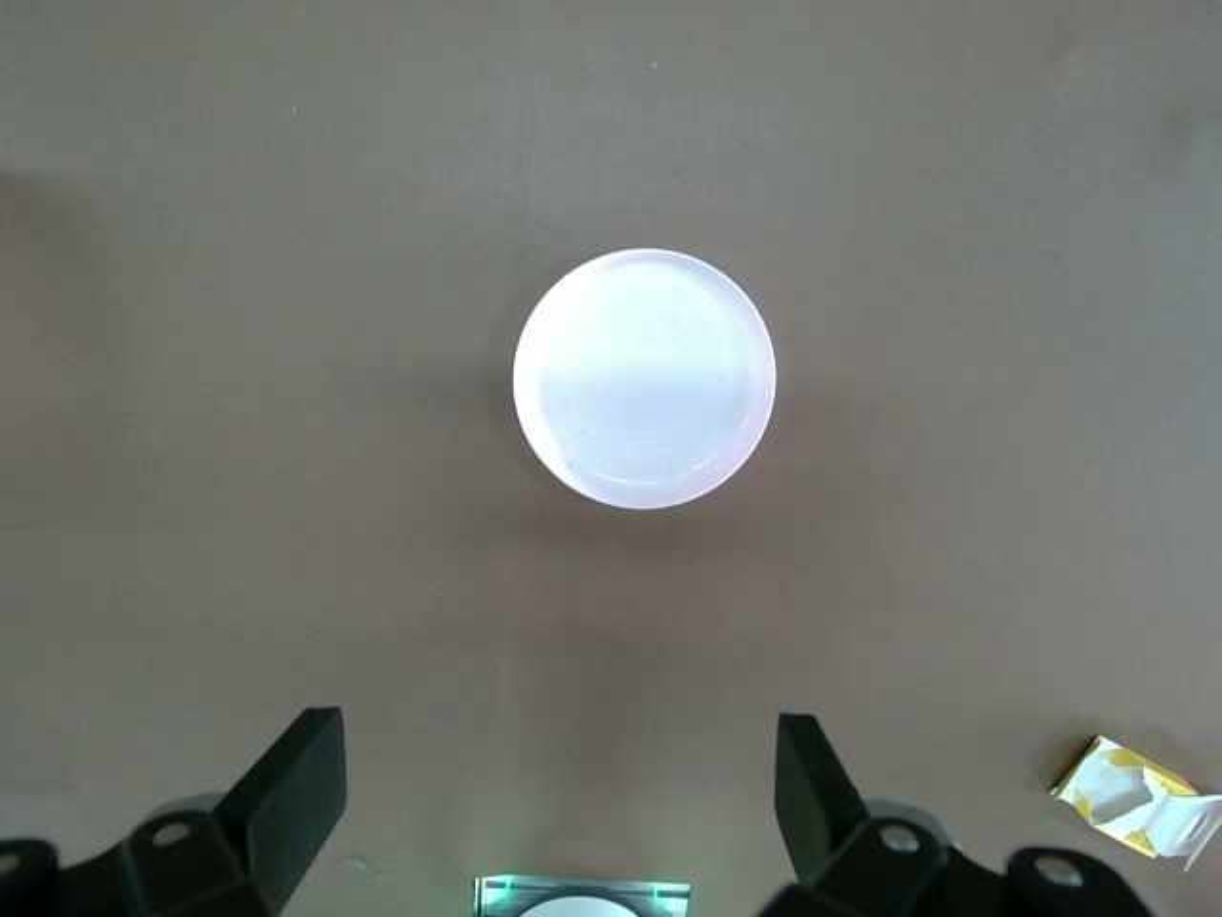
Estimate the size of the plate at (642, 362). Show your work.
Actual span ≈ 18.5 cm
Opposite edges: (644, 249), (644, 509)
Span in pixels = 509 - 249 = 260 px
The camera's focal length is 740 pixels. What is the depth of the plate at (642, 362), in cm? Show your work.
Depth = focal length * actual span / span in pixels = 740 * 18.5 / 260 = 52.7 cm
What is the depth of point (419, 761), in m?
0.62
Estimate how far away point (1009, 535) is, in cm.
57.2
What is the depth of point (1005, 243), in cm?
51.1
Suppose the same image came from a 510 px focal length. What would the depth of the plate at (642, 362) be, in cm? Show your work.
Depth = focal length * actual span / span in pixels = 510 * 18.5 / 260 = 36.3 cm
